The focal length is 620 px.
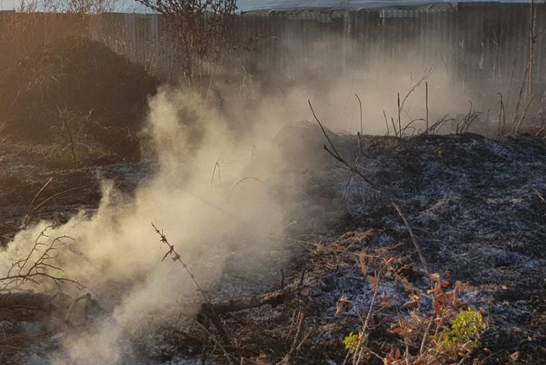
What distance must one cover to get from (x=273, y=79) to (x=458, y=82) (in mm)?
4644

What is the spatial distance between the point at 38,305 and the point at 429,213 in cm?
331

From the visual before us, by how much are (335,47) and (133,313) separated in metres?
12.8

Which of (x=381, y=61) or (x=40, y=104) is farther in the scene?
(x=381, y=61)

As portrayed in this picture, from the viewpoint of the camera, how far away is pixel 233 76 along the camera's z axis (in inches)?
586

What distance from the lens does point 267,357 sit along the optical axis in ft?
10.8

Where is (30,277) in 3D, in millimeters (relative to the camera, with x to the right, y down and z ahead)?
(-1641, 642, 4232)

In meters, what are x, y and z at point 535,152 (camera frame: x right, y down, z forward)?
(2.94, -0.34, 6.81)

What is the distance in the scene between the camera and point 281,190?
6095 millimetres

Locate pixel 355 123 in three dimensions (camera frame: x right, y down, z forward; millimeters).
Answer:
(1350, -959, 9947)

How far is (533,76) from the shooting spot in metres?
12.8

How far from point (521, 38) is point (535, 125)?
504cm

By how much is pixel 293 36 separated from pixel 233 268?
1263 cm

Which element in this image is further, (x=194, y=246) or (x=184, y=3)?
(x=184, y=3)

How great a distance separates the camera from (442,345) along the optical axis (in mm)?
2383

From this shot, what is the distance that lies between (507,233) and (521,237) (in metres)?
0.13

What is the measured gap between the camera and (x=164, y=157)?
28.4ft

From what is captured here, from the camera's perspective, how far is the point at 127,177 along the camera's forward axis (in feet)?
24.5

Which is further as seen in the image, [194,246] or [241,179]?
[241,179]

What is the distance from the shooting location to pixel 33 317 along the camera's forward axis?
385cm

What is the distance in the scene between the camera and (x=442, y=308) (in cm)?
224

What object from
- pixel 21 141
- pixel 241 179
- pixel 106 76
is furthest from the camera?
pixel 106 76

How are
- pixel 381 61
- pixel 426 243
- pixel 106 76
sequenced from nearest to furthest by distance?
pixel 426 243 → pixel 106 76 → pixel 381 61
